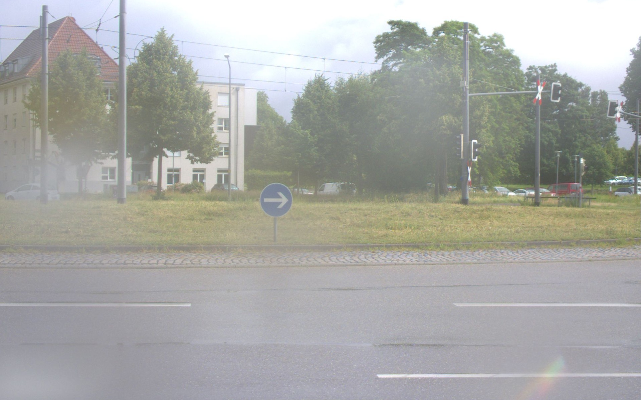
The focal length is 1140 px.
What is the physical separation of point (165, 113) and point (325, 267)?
2501 inches

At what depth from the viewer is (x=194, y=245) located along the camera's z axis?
1885 centimetres

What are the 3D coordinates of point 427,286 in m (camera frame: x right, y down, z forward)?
(1.42, 1.16, 14.83)

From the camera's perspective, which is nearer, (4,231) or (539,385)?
(539,385)

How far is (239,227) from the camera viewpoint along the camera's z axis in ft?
74.0

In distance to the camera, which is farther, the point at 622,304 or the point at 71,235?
the point at 71,235

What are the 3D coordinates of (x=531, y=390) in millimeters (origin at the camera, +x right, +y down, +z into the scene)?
(1519, 1376, 8153)

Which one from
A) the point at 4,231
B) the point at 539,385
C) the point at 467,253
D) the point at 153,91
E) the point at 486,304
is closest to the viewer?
the point at 539,385

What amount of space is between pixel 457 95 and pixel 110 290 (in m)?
64.4

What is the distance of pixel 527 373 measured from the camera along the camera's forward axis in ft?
28.7

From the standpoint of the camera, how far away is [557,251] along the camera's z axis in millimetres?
20305

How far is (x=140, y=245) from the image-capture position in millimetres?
18635

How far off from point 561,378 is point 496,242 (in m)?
12.1

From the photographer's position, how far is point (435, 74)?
77723mm

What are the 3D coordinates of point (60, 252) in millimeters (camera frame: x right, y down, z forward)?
(-4144, 911, 18373)

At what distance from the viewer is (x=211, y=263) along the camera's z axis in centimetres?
1707

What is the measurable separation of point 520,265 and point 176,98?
2428 inches

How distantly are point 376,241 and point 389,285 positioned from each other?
5.14 meters

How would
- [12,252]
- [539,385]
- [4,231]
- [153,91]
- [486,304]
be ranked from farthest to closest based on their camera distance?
[153,91], [4,231], [12,252], [486,304], [539,385]

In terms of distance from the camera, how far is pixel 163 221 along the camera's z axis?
2468 cm

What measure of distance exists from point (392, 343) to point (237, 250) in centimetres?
917

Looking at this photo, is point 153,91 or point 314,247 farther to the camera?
point 153,91

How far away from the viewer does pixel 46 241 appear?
18705 millimetres
